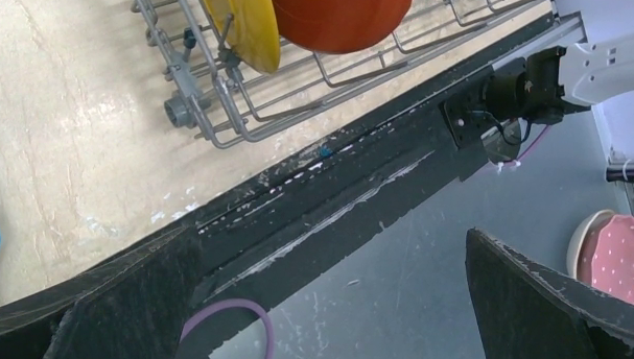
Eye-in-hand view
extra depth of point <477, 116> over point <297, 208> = 12.3 centimeters
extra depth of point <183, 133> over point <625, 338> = 37.4 centimeters
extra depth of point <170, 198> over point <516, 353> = 33.2 centimeters
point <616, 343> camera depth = 6.1 centimeters
